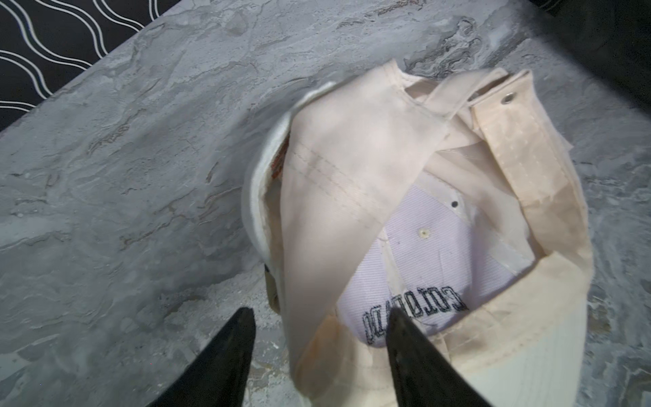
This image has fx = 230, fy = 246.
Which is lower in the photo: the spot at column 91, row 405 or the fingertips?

the spot at column 91, row 405

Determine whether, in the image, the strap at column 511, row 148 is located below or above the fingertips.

above

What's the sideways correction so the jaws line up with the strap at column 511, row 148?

14.6 centimeters to the right

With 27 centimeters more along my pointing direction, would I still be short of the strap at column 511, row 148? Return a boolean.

false

